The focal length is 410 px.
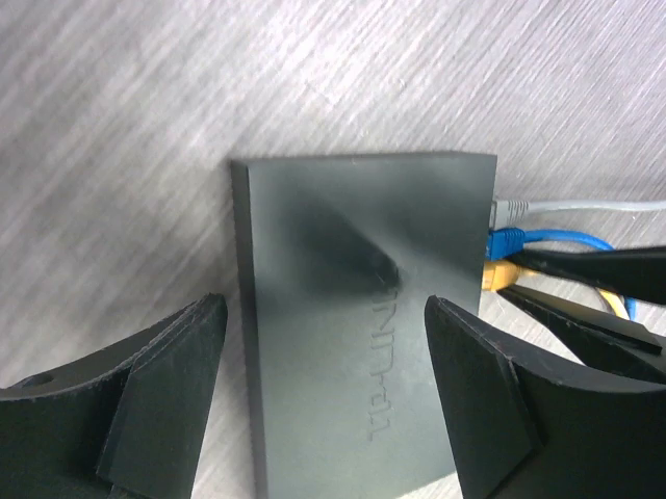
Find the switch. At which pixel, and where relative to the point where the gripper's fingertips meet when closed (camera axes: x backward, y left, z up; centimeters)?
[354,313], offset (-0.2, -1.1, -0.5)

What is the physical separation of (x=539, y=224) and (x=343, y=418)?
0.145m

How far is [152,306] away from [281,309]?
1.84 inches

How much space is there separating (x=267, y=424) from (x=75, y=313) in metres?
0.076

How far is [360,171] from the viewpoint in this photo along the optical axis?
0.136 m

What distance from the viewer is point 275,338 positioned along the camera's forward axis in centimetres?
14.0

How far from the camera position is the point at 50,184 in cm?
12.0

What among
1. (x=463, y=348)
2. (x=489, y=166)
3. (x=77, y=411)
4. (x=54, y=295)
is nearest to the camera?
(x=77, y=411)

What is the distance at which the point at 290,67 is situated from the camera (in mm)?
140

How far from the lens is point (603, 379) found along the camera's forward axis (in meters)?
0.070

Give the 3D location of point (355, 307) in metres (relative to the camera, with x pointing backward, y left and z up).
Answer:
(-0.151, -0.008, -0.020)

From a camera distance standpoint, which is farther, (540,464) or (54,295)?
(54,295)

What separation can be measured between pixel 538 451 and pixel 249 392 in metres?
0.122

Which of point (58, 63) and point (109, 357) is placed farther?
point (58, 63)

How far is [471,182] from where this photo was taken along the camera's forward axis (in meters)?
0.158

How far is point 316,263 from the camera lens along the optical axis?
13.8cm

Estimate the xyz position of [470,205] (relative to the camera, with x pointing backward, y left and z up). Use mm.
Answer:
(-161, -54, 18)

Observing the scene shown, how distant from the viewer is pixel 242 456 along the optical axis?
179 millimetres
